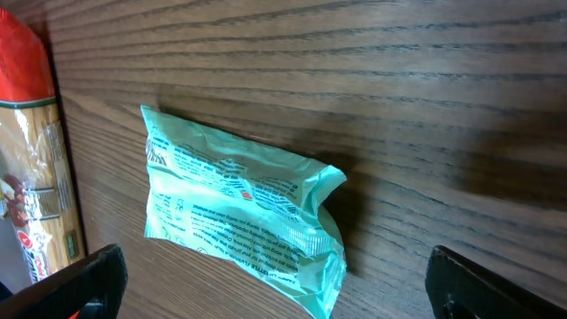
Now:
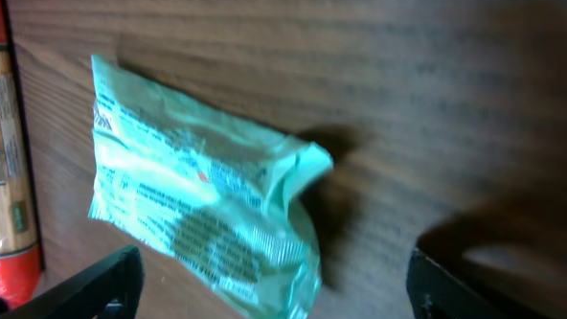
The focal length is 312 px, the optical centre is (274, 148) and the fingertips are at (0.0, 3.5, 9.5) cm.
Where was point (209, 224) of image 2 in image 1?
[254, 231]
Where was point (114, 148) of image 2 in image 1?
[169, 179]
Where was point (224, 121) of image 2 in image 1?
[256, 149]
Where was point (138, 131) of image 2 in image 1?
[191, 165]
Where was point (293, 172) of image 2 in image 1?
[318, 185]
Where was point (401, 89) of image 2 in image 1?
[390, 117]
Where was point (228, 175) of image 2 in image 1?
[269, 192]
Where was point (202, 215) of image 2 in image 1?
[247, 224]
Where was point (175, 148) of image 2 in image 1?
[225, 176]
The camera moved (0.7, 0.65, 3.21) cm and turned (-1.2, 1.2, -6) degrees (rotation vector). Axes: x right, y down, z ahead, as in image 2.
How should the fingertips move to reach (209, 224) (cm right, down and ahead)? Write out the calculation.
In image 1: (254, 231)
Lens distortion: small
With the camera's turn undone = (254, 231) rotated by (1.2, -1.2, 6) degrees = (239, 221)
Shift in x = 239 - 209 = 30 px
Pixels from centre = 239 - 274 = -35 px
Depth = (focal length × move right - pixels from centre × move ahead) / shift = (312 × 0.7 - (-35) × 3.21) / 30 = (218.4 - (-112.35)) / 30 = 330.75 / 30 = 11.0 cm
Right of the camera = (x - centre x) × depth / focal length = (209 - 274) × 11.0 / 312 = -2.3 cm
Down from the camera = (y - centre y) × depth / focal length = (224 - 148) × 11.0 / 312 = 2.7 cm
From the fingertips = (right, down, depth) - fingertips = (-2.3, 2.7, 11.0) - (0.0, 3.5, 9.5) = (-2.3, -0.8, 1.5) cm
Would closing now pinch that exact spot? no
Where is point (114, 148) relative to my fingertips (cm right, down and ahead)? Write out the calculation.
In image 1: (169, 179)
Lens distortion: small
With the camera's turn undone = (169, 179) rotated by (1.2, -1.2, 6) degrees = (159, 161)
Shift in x = 159 - 114 = 45 px
Pixels from centre = 159 - 274 = -115 px
Depth = (focal length × move right - pixels from centre × move ahead) / shift = (312 × 0.7 - (-115) × 3.21) / 45 = (218.4 - (-369.15)) / 45 = 587.55 / 45 = 13.1 cm
Right of the camera = (x - centre x) × depth / focal length = (114 - 274) × 13.1 / 312 = -6.7 cm
Down from the camera = (y - centre y) × depth / focal length = (148 - 148) × 13.1 / 312 = 0.0 cm
From the fingertips = (right, down, depth) - fingertips = (-6.7, 0.0, 13.1) - (0.0, 3.5, 9.5) = (-6.7, -3.5, 3.6) cm
Would closing now pinch that exact spot? no
